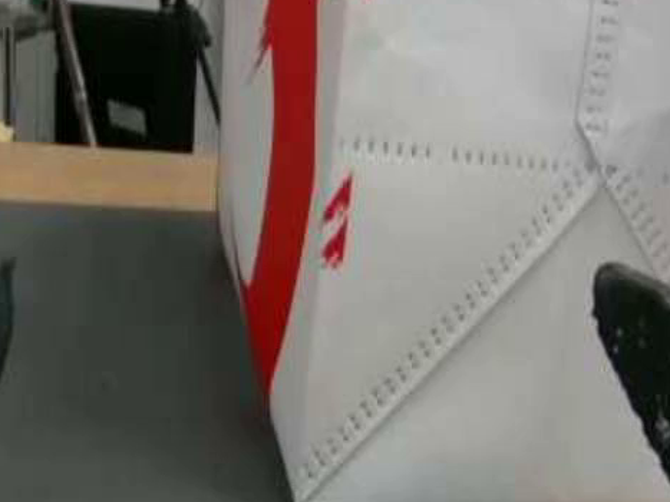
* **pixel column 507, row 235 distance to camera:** 23.1 centimetres
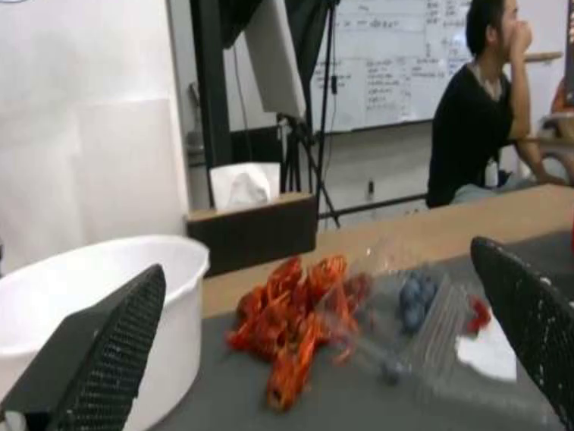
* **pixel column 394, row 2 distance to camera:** 263.1 centimetres
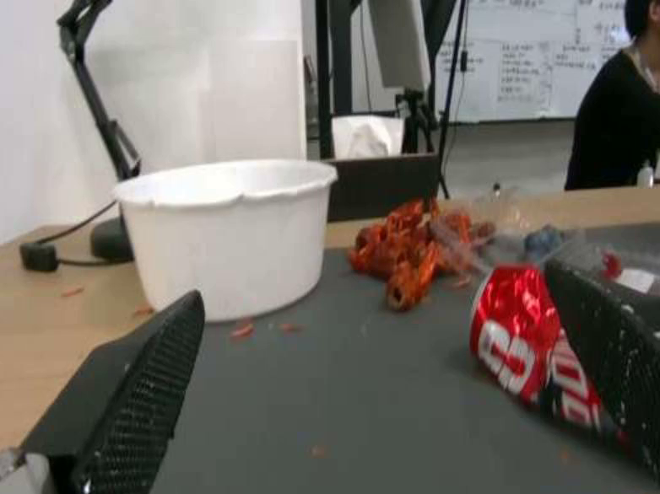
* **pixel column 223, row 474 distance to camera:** 21.7 centimetres
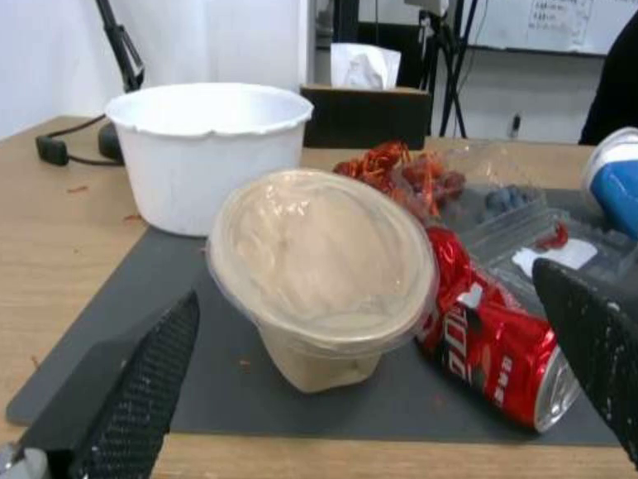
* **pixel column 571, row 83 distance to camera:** 275.1 centimetres
